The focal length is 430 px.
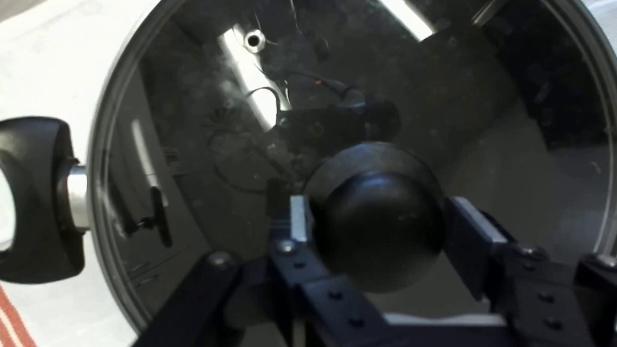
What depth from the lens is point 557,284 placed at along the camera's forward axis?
0.337 feet

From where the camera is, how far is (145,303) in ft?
0.68

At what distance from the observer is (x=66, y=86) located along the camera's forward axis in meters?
0.30

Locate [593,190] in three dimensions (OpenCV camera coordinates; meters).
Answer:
(0.127, 0.008, 0.193)

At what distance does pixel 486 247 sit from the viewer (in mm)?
132

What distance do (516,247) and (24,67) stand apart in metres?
0.32

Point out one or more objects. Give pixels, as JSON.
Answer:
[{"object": "glass lid", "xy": [505, 98]}]

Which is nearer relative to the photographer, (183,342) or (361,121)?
(183,342)

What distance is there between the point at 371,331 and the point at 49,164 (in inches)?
7.33

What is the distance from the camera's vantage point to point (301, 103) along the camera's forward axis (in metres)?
0.19

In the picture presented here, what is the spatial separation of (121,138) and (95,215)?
4.0 cm

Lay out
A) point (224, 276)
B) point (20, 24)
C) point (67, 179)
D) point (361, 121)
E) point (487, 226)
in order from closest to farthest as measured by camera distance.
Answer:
point (224, 276), point (487, 226), point (361, 121), point (67, 179), point (20, 24)

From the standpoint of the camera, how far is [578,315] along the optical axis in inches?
3.63

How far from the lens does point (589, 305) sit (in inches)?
4.55

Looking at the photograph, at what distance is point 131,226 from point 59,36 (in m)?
0.17

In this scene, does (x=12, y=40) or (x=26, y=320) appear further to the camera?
(x=26, y=320)

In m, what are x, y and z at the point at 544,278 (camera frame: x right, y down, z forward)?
(0.060, 0.027, 0.109)

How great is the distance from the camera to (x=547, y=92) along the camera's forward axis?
7.35 inches
